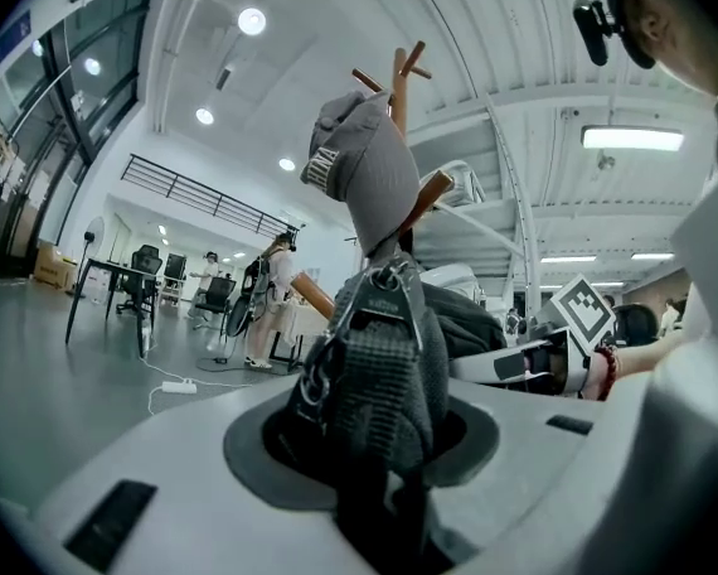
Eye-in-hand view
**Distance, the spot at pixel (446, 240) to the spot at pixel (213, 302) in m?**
3.48 metres

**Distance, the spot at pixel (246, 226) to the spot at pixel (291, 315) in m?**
4.53 metres

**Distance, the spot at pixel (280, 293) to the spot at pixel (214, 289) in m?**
1.96 metres

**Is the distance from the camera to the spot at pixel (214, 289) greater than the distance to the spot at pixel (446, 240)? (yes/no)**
yes

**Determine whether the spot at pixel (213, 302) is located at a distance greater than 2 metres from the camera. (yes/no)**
yes

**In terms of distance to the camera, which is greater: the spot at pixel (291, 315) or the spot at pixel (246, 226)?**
the spot at pixel (246, 226)

